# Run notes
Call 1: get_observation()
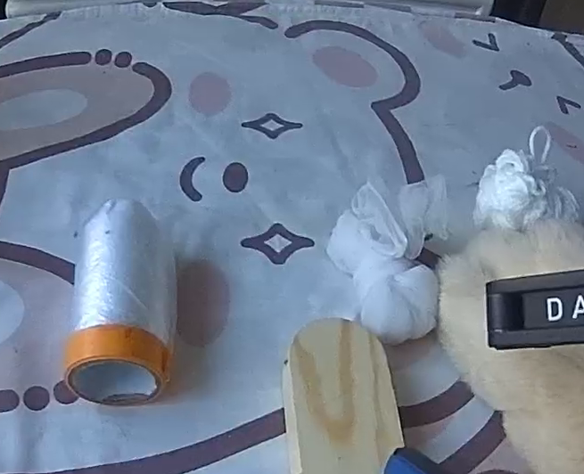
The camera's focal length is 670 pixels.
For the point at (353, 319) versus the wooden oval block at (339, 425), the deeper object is the point at (353, 319).
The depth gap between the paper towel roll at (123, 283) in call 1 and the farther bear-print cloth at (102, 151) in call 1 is 112 mm.
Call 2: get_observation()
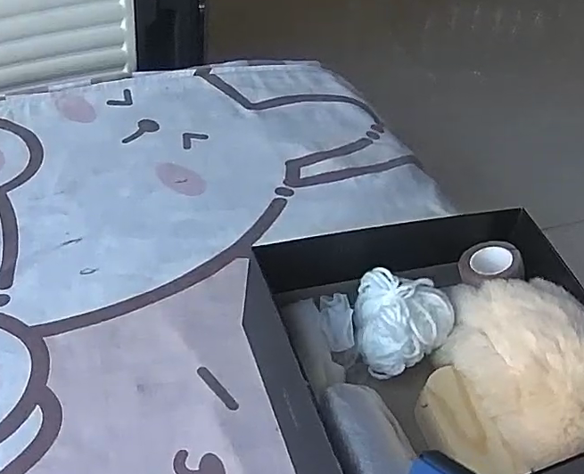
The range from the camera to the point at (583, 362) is 337 mm.
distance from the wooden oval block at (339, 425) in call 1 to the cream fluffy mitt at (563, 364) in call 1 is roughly 96 mm
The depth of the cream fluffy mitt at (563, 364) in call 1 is 253 mm.
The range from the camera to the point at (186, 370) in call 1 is 293 mm.
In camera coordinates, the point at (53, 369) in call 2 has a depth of 383 mm.
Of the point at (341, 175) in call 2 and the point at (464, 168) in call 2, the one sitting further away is the point at (464, 168) in call 2.
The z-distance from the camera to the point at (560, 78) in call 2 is 1133 mm.
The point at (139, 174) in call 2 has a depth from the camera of 524 mm.
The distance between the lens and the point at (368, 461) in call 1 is 251 mm.
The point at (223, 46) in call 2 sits 1063 mm from the camera.
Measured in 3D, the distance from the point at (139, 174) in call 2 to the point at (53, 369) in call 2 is 195 mm.
